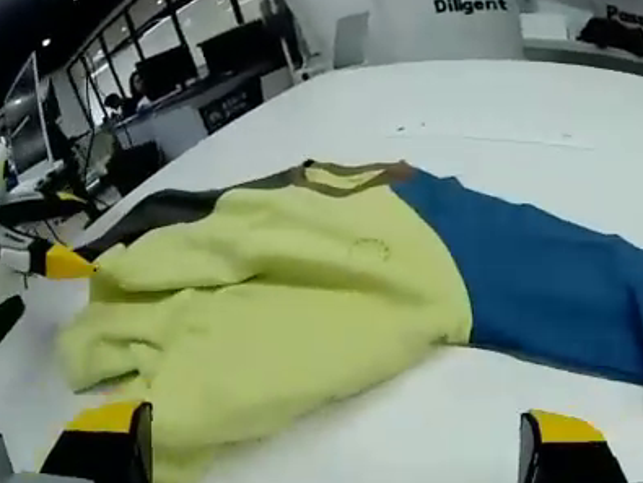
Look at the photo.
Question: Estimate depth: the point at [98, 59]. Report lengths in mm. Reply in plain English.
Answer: The point at [98, 59] sits 4226 mm from the camera.

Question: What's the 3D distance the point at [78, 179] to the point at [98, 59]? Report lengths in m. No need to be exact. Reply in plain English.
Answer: The point at [78, 179] and the point at [98, 59] sit about 5.53 m from each other.

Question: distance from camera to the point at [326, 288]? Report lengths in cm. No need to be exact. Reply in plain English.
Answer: Seen from the camera, the point at [326, 288] lies at a depth of 24 cm.

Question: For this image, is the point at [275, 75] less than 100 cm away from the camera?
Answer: Nope

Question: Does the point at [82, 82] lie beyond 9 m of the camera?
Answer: Nope

